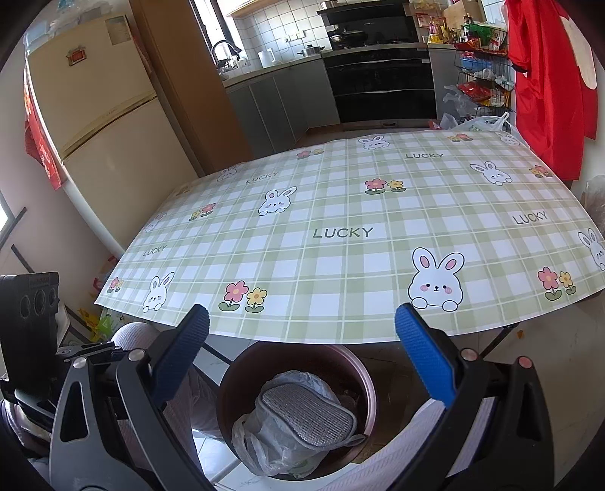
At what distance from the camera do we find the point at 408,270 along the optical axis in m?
0.275

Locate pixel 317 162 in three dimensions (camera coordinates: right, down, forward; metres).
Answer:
(0.037, -0.202, 0.567)

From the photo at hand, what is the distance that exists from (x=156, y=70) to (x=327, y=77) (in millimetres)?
1537

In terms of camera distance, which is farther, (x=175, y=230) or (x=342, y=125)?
(x=342, y=125)

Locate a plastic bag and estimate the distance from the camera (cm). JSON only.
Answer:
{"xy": [264, 431], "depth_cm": 24.9}

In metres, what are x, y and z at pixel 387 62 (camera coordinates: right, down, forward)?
(0.696, -1.481, 1.404)

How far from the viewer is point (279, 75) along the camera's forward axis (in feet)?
5.053

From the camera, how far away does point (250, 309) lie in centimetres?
30.4

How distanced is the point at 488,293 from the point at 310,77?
215.7 centimetres

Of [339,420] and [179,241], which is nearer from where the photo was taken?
[339,420]

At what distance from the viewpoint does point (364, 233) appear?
34.3cm

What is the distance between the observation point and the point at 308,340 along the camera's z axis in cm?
24.9

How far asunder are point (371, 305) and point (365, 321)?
2.1 cm

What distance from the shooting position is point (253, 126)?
1346 millimetres

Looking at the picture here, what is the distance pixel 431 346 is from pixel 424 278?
8.23 inches

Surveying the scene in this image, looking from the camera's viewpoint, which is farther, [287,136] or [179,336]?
[287,136]

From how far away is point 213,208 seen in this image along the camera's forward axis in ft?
1.823

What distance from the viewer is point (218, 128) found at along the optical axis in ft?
3.163
